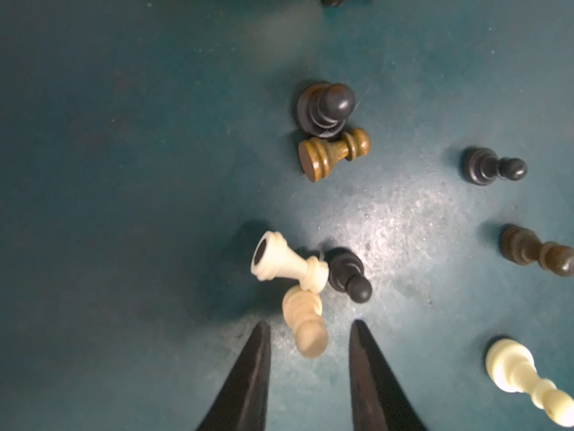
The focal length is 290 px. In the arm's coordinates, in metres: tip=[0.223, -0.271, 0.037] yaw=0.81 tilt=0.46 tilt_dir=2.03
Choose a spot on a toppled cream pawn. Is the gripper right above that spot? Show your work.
Toppled cream pawn: pixel (304, 322)
Where the gripper would land: (308, 341)
Offset right in the image ≈ -0.001 m
Offset up in the image ≈ 0.004 m
Image right, in the arm's axes = (cos(yaw), sin(yaw)) = (cos(0.81), sin(0.81)) = (0.689, 0.724)
Image up, in the arm's axes = (-sin(yaw), cos(yaw)) = (-0.724, 0.689)
Move = offset right × image right + offset up × image up = -0.001 × (0.689, 0.724) + 0.004 × (-0.724, 0.689) = (-0.004, 0.002) m
Target = tip + move = (0.223, -0.271) + (-0.004, 0.002) = (0.219, -0.269) m
Length of the move = √((-0.004)² + 0.002²) = 0.004 m
Lined up (within 0.02 m)? 0.004 < 0.02, so yes
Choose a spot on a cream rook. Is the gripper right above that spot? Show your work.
Cream rook: pixel (285, 261)
Where the gripper would land: (308, 341)
Offset right in the image ≈ -0.006 m
Offset up in the image ≈ 0.022 m
Image right, in the arm's axes = (cos(yaw), sin(yaw)) = (cos(0.81), sin(0.81)) = (0.689, 0.724)
Image up, in the arm's axes = (-sin(yaw), cos(yaw)) = (-0.724, 0.689)
Move = offset right × image right + offset up × image up = -0.006 × (0.689, 0.724) + 0.022 × (-0.724, 0.689) = (-0.020, 0.011) m
Target = tip + move = (0.223, -0.271) + (-0.020, 0.011) = (0.203, -0.260) m
Length of the move = √((-0.020)² + 0.011²) = 0.023 m
Lined up (within 0.02 m)? 0.023 ≥ 0.02, so no
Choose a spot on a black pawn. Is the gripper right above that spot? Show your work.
Black pawn: pixel (349, 276)
Where the gripper would land: (308, 341)
Offset right in the image ≈ 0.017 m
Offset up in the image ≈ 0.015 m
Image right, in the arm's axes = (cos(yaw), sin(yaw)) = (cos(0.81), sin(0.81)) = (0.689, 0.724)
Image up, in the arm's axes = (-sin(yaw), cos(yaw)) = (-0.724, 0.689)
Move = offset right × image right + offset up × image up = 0.017 × (0.689, 0.724) + 0.015 × (-0.724, 0.689) = (0.001, 0.023) m
Target = tip + move = (0.223, -0.271) + (0.001, 0.023) = (0.224, -0.248) m
Length of the move = √(0.001² + 0.023²) = 0.023 m
Lined up (within 0.02 m)? 0.023 ≥ 0.02, so no
